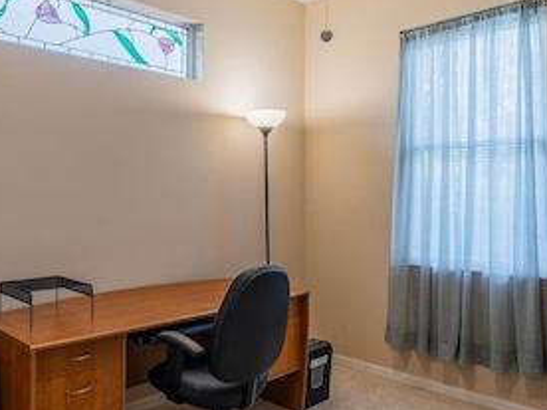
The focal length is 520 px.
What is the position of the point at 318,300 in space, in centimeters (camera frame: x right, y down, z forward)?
(35, 73, 401)

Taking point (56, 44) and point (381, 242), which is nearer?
point (56, 44)

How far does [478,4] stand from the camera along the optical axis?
3.07 metres

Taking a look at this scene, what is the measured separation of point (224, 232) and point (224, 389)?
1.50m

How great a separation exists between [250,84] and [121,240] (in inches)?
56.1

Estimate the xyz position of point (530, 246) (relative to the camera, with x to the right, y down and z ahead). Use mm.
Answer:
(1414, 225, 2821)

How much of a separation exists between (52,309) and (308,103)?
2.39 m

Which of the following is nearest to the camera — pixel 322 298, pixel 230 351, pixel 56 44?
pixel 230 351

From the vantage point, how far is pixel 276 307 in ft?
7.20

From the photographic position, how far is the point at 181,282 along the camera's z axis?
326 centimetres

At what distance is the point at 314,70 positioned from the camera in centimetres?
399

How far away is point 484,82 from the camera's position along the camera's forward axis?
3035mm

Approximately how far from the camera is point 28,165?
8.57ft

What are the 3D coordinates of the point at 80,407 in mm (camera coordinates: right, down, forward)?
(-761, 797, 2103)

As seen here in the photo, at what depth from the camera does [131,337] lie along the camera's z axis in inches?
93.0

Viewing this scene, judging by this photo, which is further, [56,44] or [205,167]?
[205,167]

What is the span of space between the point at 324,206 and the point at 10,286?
7.37ft

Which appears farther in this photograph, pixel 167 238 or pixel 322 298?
pixel 322 298

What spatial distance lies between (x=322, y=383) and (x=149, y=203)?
150 centimetres

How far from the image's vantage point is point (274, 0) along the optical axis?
382cm

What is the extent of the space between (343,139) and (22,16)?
2.18 meters

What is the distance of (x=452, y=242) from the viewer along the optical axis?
3.17 metres

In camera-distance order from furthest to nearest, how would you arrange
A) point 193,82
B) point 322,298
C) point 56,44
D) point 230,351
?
point 322,298 → point 193,82 → point 56,44 → point 230,351
